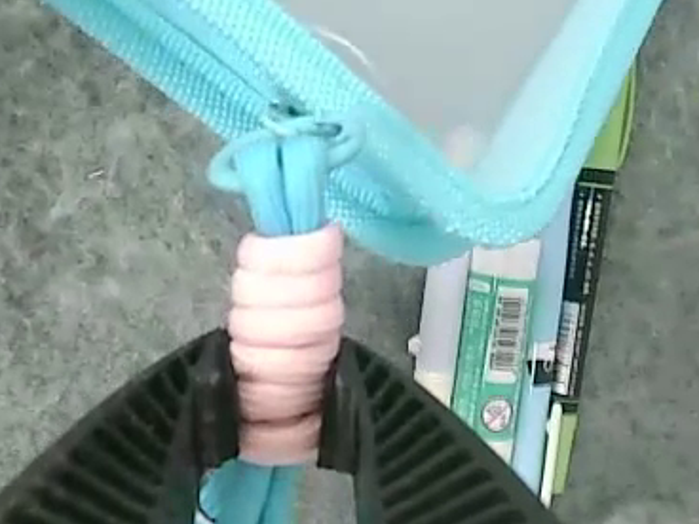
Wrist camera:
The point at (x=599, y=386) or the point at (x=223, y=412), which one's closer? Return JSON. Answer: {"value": "point at (x=223, y=412)"}
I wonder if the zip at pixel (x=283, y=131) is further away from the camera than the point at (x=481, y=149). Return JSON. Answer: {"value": false}
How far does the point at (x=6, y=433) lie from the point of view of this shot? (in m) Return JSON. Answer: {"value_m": 0.246}
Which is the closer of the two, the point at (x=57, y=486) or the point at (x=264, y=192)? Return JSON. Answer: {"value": "point at (x=57, y=486)"}
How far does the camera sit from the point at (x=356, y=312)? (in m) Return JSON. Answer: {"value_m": 0.257}
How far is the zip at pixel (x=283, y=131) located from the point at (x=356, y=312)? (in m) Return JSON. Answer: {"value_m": 0.142}
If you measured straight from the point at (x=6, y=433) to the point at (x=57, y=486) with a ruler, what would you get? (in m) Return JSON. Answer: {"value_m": 0.166}
